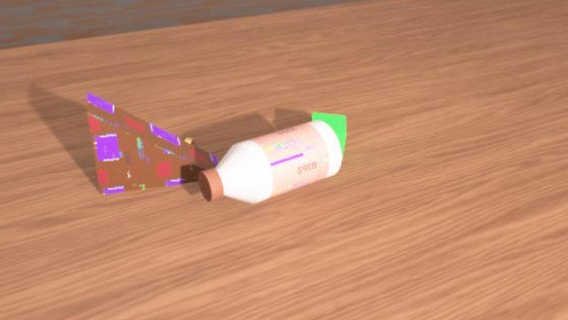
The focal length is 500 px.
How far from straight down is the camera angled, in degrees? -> 55
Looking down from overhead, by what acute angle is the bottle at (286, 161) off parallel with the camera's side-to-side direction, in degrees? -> 34
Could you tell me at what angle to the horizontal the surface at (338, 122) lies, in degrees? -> 0
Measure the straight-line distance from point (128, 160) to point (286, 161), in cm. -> 16
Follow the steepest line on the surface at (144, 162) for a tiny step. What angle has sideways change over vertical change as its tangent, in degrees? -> 0
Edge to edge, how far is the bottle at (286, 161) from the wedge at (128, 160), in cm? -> 2
